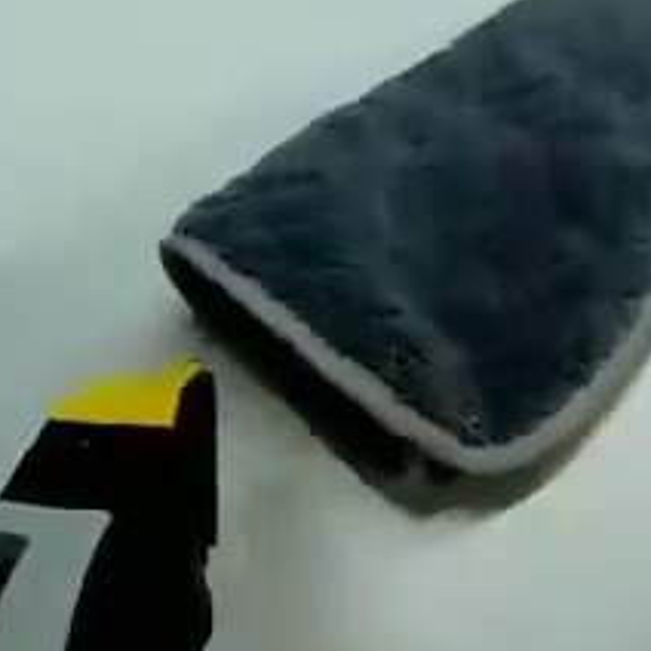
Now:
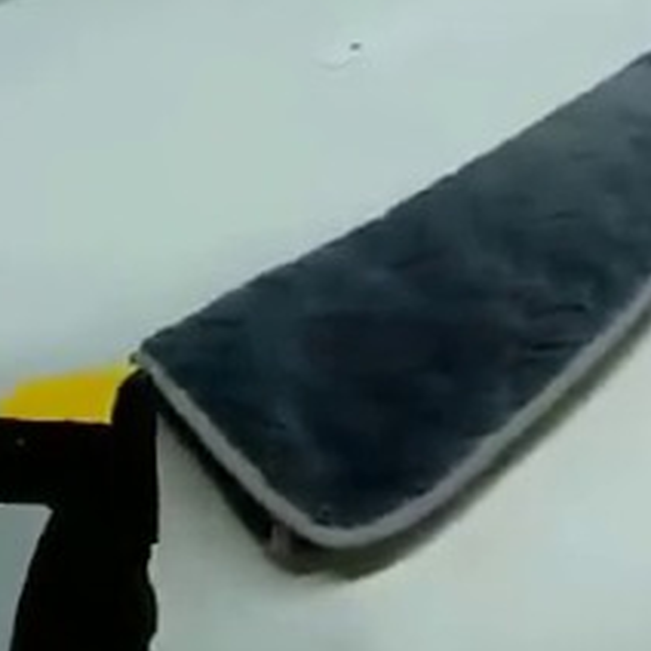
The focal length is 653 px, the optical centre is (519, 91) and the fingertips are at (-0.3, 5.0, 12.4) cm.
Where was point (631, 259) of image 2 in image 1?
out of view
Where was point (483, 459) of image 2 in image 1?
[646, 328]
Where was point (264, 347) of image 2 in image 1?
[348, 208]
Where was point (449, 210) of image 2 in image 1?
[530, 38]
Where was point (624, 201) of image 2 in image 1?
out of view
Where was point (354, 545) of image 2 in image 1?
[515, 465]
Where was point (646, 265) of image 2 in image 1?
out of view
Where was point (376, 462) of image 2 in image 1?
[522, 346]
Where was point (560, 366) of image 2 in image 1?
out of view
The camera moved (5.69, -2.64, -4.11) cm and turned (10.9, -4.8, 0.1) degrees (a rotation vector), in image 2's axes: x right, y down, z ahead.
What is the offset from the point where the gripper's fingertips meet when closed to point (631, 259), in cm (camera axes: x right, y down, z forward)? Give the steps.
Match in image 1: out of view, so can't triangulate
Depth by eye ≈ 25.4 cm
Right of the camera ≈ 4.5 cm
Down from the camera ≈ 6.8 cm
From the fingertips = (right, down, depth) - fingertips = (4.5, 6.8, 25.4) - (-0.3, 5.0, 12.4) = (4.8, 1.8, 13.0) cm
Between the fingers? no
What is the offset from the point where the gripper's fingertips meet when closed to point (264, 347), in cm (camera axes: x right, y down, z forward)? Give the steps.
Match in image 1: (348, 208)
Lens distortion: too large to triangulate
Depth by eye ≈ 20.2 cm
Right of the camera ≈ -8.9 cm
Down from the camera ≈ 8.9 cm
From the fingertips = (right, down, depth) - fingertips = (-8.9, 8.9, 20.2) - (-0.3, 5.0, 12.4) = (-8.6, 3.9, 7.8) cm
Between the fingers? no
